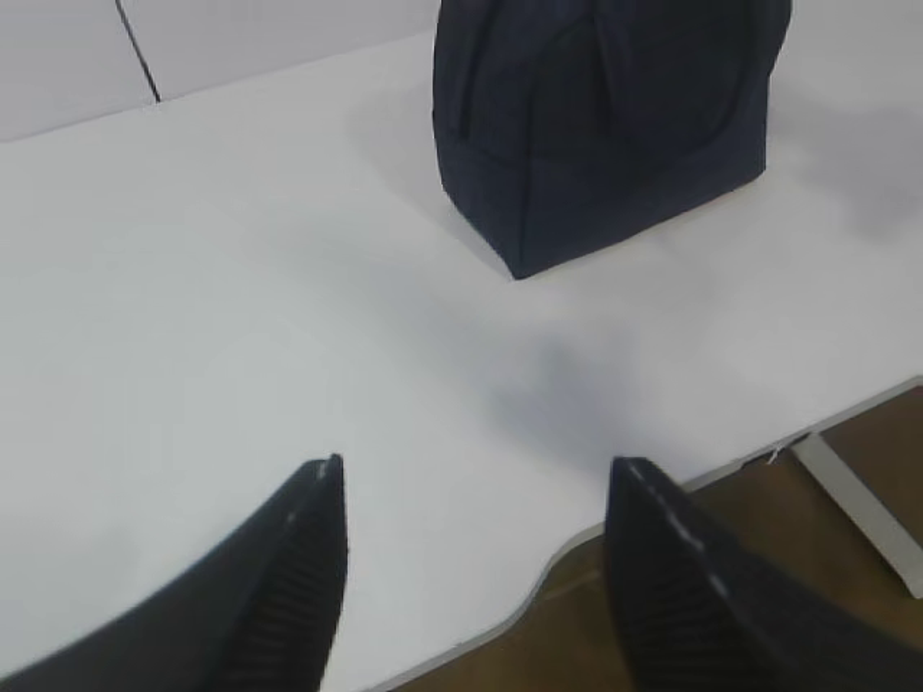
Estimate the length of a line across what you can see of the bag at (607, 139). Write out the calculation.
Actual size ≈ 24.5 cm
Edge pixels: (436, 139), (765, 139)
Apparent size = 765 − 436 = 329 px
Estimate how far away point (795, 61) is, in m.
0.702
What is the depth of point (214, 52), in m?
0.667
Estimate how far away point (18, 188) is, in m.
0.589
